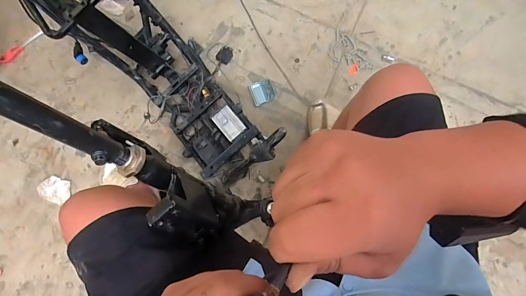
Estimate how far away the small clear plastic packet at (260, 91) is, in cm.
107.0
